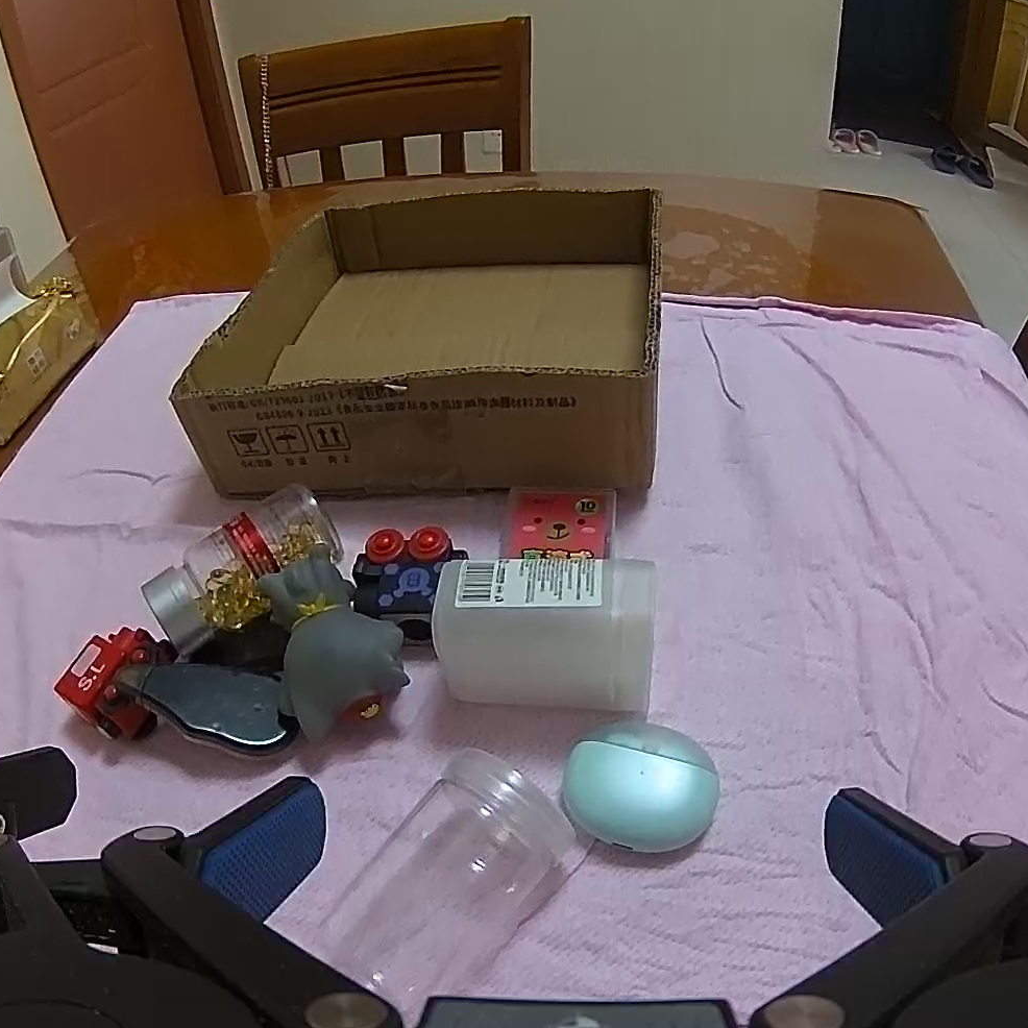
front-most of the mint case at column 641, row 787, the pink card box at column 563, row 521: The mint case
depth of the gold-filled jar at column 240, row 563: 0.320 metres
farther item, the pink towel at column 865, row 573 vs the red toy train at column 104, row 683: The pink towel
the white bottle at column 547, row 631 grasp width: 0.082 metres
